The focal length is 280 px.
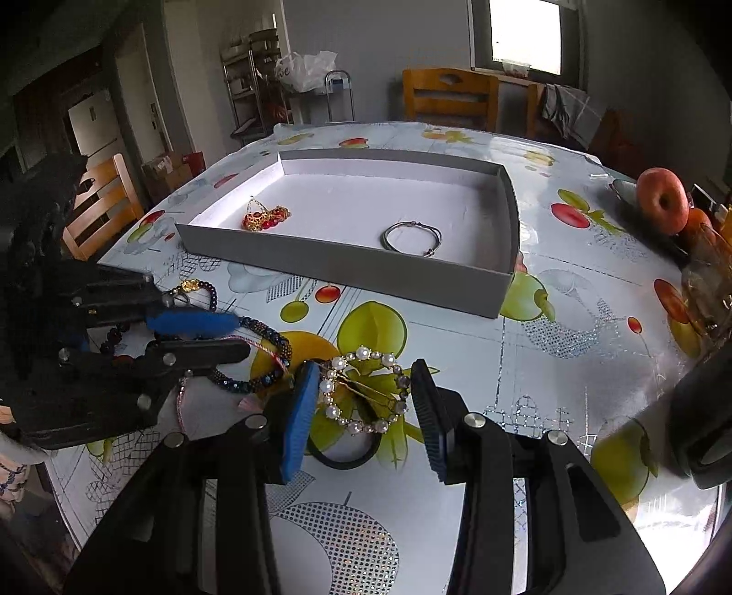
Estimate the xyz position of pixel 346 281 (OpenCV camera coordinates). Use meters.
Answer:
(-0.011, -0.013, 0.191)

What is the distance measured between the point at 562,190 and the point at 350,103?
1193 millimetres

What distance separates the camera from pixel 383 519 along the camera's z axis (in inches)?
3.72

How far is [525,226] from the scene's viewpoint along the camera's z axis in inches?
9.08

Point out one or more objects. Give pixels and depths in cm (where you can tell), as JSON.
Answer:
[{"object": "pearl ring-shaped clip", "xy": [364, 394]}, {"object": "silver bangle", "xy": [412, 238]}, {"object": "flowered tablecloth", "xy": [549, 366], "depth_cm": 13.4}, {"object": "dark blue beaded bracelet", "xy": [266, 362]}, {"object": "grey shallow box", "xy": [348, 270], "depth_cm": 18.1}, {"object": "black hair tie", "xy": [343, 458]}]

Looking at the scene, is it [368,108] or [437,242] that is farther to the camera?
[368,108]

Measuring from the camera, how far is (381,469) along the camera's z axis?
11.1cm

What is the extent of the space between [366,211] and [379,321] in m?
0.13

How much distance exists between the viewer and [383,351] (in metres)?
0.16

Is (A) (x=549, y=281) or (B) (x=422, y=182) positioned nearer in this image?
(A) (x=549, y=281)

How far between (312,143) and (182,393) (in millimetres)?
491

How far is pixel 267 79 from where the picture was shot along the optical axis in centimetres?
180.7

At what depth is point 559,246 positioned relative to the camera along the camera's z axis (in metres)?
0.21

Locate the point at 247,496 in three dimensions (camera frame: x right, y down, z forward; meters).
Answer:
(-0.026, 0.045, 0.049)

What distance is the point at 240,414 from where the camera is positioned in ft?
0.44

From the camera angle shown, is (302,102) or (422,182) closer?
(422,182)

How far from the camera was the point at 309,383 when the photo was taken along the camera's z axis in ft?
0.34

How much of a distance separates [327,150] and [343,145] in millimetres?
152
